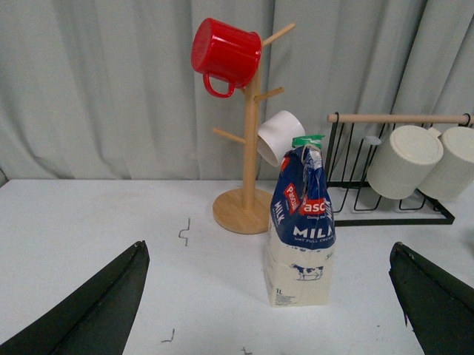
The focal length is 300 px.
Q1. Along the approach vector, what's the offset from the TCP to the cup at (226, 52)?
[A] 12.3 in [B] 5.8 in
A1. [A]

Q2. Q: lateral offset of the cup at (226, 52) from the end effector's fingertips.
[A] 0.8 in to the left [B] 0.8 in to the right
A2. [A]

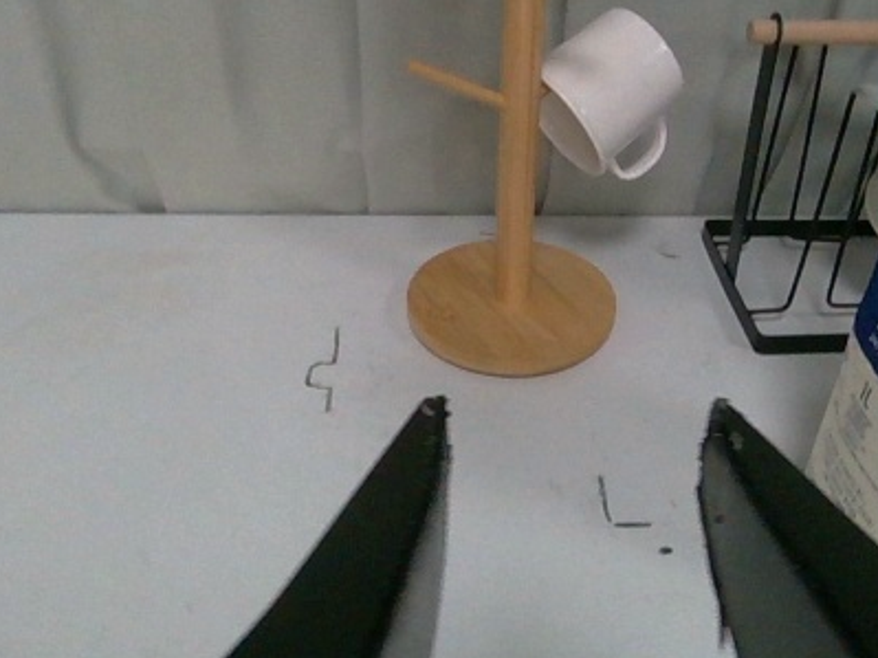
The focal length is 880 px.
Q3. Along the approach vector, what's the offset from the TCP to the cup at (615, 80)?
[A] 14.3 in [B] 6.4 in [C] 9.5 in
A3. [A]

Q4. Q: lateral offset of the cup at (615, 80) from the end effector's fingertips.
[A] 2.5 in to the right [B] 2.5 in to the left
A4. [A]

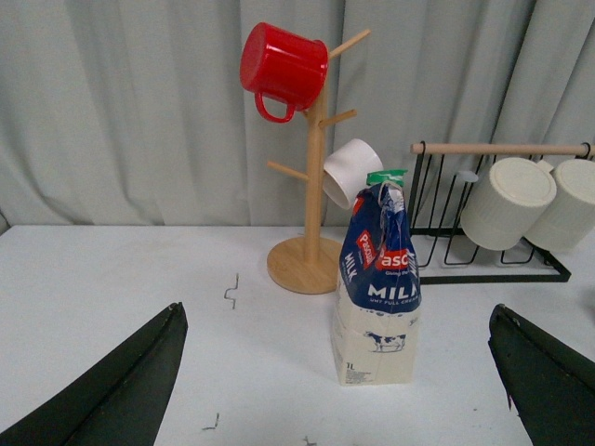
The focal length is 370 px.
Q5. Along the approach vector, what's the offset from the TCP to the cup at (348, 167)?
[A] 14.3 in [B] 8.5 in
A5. [A]

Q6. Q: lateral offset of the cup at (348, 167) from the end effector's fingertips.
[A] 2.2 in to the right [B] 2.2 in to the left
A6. [A]

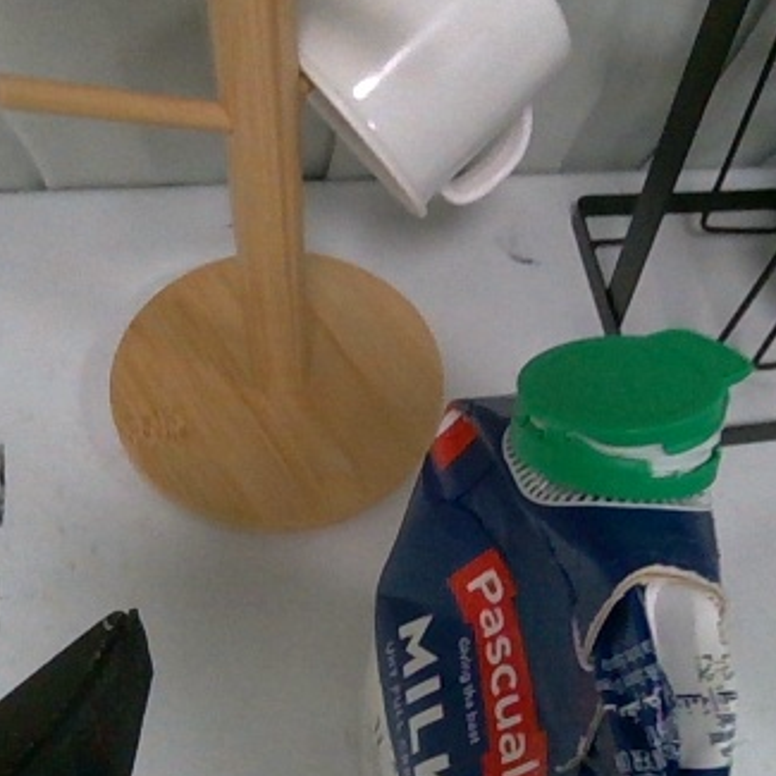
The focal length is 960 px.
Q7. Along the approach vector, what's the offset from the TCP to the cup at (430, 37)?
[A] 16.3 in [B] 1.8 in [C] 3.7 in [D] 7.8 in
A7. [D]

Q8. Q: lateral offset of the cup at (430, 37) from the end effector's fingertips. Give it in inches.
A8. 0.4 in to the left

